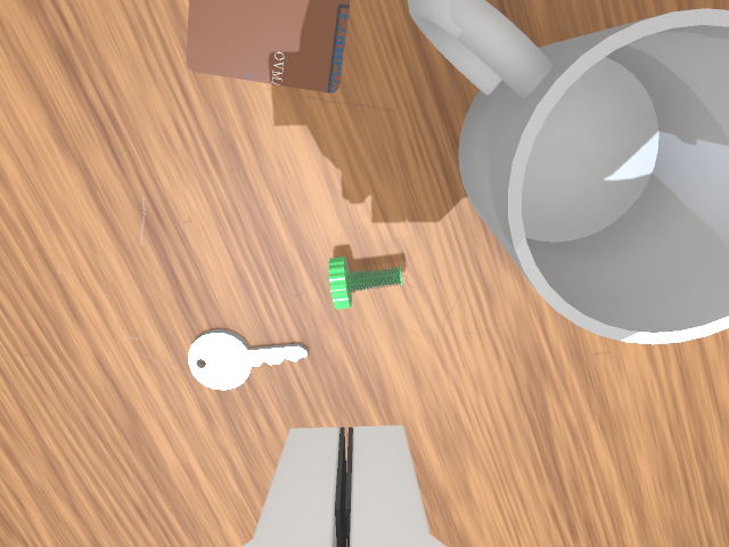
**Determine whether the point at (725, 92) is positioned at a distance of less than 10 inches from the camera.**
yes

**How far away does the key located at (234, 358) sit from the point where this was shot, in inches? Round it. Number only.**
9

**Please compute the straight-line distance between the bolt located at (357, 280) and the point at (725, 92). (Unit: inches) Round it. Number only.**
5

**Distance of the point at (112, 437) from the lens, in inches? Round it. Number only.**
10

**From this vantage point, how far off is the point at (656, 450), in inches? Round it. Number only.**
10

**Could you work out the distance between the key located at (234, 358) and the mug located at (601, 163), in inches? Round it. Number only.**
6

**Is the point at (540, 116) or is the point at (224, 189) the farther one from the camera?**
point at (224, 189)

